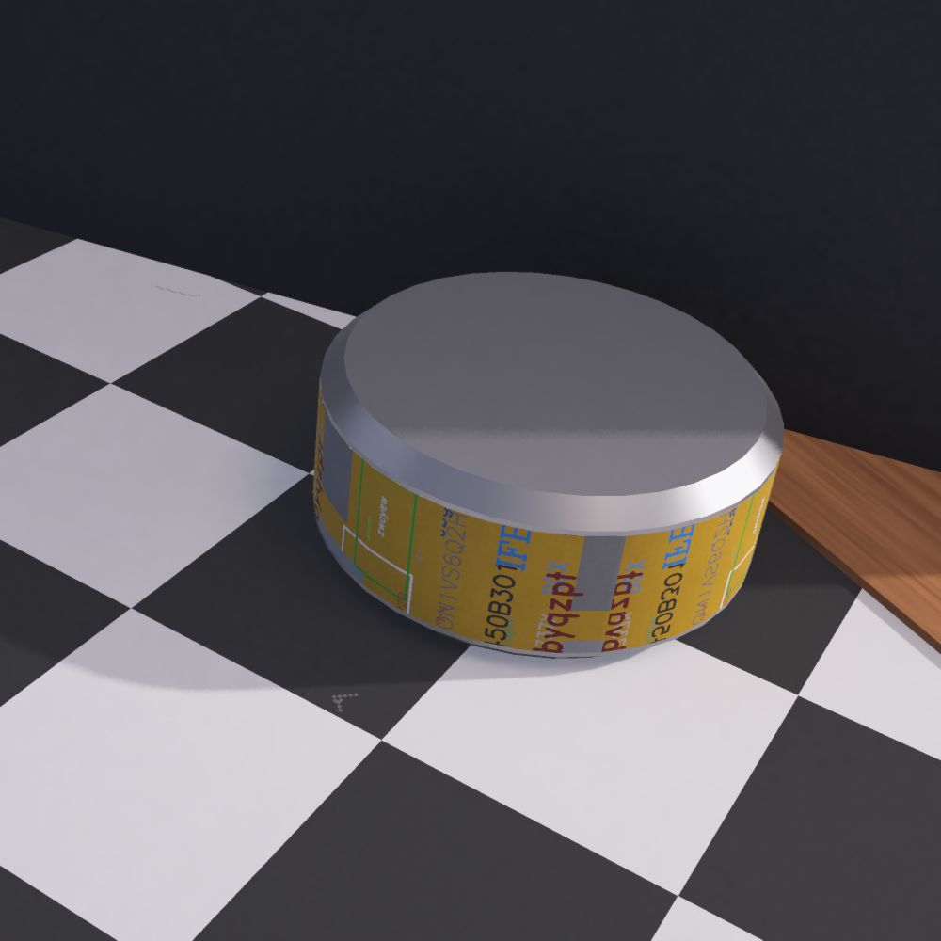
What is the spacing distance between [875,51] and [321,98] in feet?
0.39

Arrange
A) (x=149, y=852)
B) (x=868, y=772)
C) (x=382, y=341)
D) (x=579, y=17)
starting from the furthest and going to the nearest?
(x=579, y=17), (x=382, y=341), (x=868, y=772), (x=149, y=852)

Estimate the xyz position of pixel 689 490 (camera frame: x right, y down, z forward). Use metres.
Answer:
(0.036, 0.003, 0.232)

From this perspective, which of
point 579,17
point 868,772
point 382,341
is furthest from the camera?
point 579,17

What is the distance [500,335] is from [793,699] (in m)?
0.09

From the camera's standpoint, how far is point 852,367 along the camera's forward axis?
30.0cm

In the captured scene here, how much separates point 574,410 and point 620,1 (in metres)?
0.09

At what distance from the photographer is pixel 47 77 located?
33.3 centimetres

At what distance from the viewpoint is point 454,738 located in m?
0.23

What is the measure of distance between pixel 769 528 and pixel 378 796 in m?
0.11

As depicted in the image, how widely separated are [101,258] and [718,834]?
0.696 ft

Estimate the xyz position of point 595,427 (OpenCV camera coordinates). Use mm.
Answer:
(21, -7, 243)

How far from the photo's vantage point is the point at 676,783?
22.5cm

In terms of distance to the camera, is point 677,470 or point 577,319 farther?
point 577,319

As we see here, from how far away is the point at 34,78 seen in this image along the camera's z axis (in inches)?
13.18

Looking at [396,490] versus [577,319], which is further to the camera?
[577,319]

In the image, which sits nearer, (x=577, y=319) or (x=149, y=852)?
(x=149, y=852)

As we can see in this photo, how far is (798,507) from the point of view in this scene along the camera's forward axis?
11.38 inches

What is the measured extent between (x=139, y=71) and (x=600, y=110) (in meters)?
0.11

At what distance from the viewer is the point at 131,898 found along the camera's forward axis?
0.645ft

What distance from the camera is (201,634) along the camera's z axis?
0.793ft

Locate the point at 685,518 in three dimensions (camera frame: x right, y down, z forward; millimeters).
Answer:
(35, 8, 231)

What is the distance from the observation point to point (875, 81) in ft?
0.88
